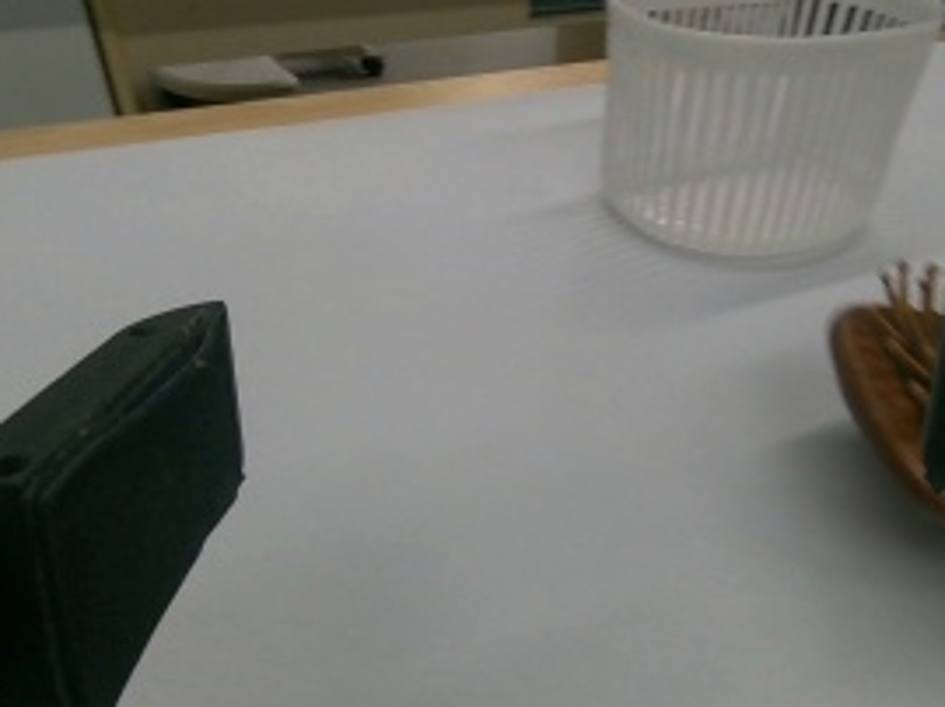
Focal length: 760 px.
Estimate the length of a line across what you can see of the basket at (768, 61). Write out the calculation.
Actual size ≈ 12.3 cm
Opposite edges: (607, 9), (901, 121)
Apparent size = √((901 − 607)² + (121 − 9)²) = 315 px
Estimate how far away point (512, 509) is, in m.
0.210
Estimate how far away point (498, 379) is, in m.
0.254
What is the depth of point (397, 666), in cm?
17.2
